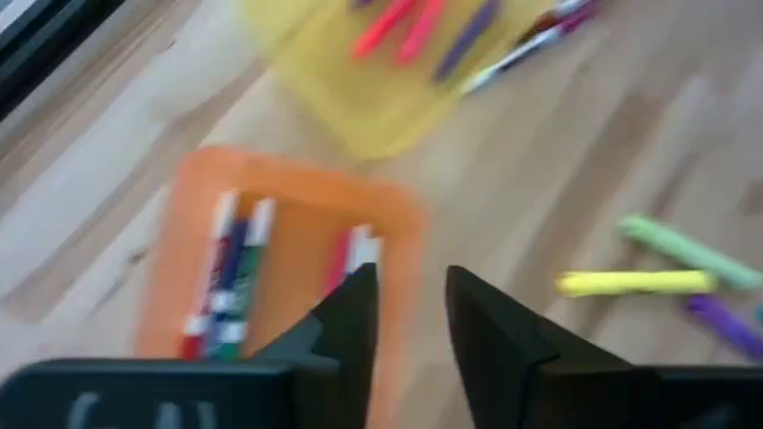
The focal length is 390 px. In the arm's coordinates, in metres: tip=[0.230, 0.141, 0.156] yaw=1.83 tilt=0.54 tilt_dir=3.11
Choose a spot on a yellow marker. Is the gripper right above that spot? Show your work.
Yellow marker: at (578, 284)
Spot straight below the gripper: (362, 285)
Gap right in the image ≈ 0.157 m
Gap up in the image ≈ 0.001 m
Image right, in the arm's axes = (cos(yaw), sin(yaw)) = (cos(1.83), sin(1.83)) = (-0.256, 0.967)
Image up, in the arm's axes = (-sin(yaw), cos(yaw)) = (-0.967, -0.256)
Move = gap right × image right + gap up × image up = 0.157 × (-0.256, 0.967) + 0.001 × (-0.967, -0.256) = (-0.041, 0.152) m
Goal = tip + move = (0.230, 0.141) + (-0.041, 0.152) = (0.189, 0.293) m
Distance to move = √((-0.041)² + 0.152²) = 0.157 m
Lined up (within 0.02 m)? 0.157 ≥ 0.02, so no
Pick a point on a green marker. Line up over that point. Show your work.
Green marker: at (639, 228)
Spot straight below the gripper: (362, 285)
Gap right in the image ≈ 0.214 m
Gap up in the image ≈ 0.043 m
Image right, in the arm's axes = (cos(yaw), sin(yaw)) = (cos(1.83), sin(1.83)) = (-0.256, 0.967)
Image up, in the arm's axes = (-sin(yaw), cos(yaw)) = (-0.967, -0.256)
Move = gap right × image right + gap up × image up = 0.214 × (-0.256, 0.967) + 0.043 × (-0.967, -0.256) = (-0.096, 0.196) m
Goal = tip + move = (0.230, 0.141) + (-0.096, 0.196) = (0.134, 0.337) m
Distance to move = √((-0.096)² + 0.196²) = 0.218 m
Lined up before the move (within 0.02 m)? 0.218 ≥ 0.02, so no
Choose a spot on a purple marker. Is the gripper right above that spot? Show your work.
Purple marker: at (708, 309)
Spot straight below the gripper: (362, 285)
Gap right in the image ≈ 0.269 m
Gap up in the image ≈ -0.020 m
Image right, in the arm's axes = (cos(yaw), sin(yaw)) = (cos(1.83), sin(1.83)) = (-0.256, 0.967)
Image up, in the arm's axes = (-sin(yaw), cos(yaw)) = (-0.967, -0.256)
Move = gap right × image right + gap up × image up = 0.269 × (-0.256, 0.967) + (-0.020) × (-0.967, -0.256) = (-0.050, 0.265) m
Goal = tip + move = (0.230, 0.141) + (-0.050, 0.265) = (0.180, 0.406) m
Distance to move = √((-0.050)² + 0.265²) = 0.270 m
Lined up (within 0.02 m)? 0.270 ≥ 0.02, so no
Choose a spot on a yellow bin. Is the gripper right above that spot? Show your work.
Yellow bin: at (377, 100)
Spot straight below the gripper: (362, 285)
Gap right in the image ≈ 0.009 m
Gap up in the image ≈ 0.127 m
Image right, in the arm's axes = (cos(yaw), sin(yaw)) = (cos(1.83), sin(1.83)) = (-0.256, 0.967)
Image up, in the arm's axes = (-sin(yaw), cos(yaw)) = (-0.967, -0.256)
Move = gap right × image right + gap up × image up = 0.009 × (-0.256, 0.967) + 0.127 × (-0.967, -0.256) = (-0.125, -0.024) m
Goal = tip + move = (0.230, 0.141) + (-0.125, -0.024) = (0.105, 0.117) m
Distance to move = √((-0.125)² + (-0.024)²) = 0.127 m
Lined up (within 0.02 m)? 0.127 ≥ 0.02, so no
